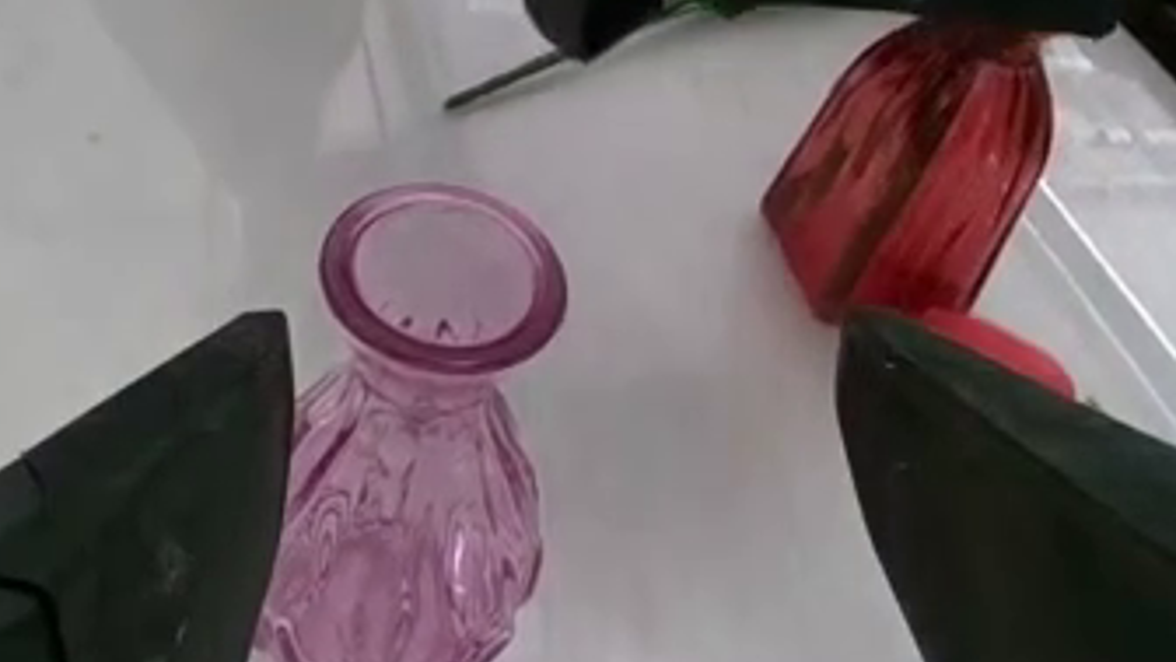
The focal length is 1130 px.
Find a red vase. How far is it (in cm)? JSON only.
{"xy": [922, 173], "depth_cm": 30.6}
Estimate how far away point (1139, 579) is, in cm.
6.5
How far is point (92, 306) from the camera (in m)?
0.294
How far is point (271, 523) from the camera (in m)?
0.095
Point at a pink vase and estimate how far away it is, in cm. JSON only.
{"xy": [421, 450], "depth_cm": 18.3}
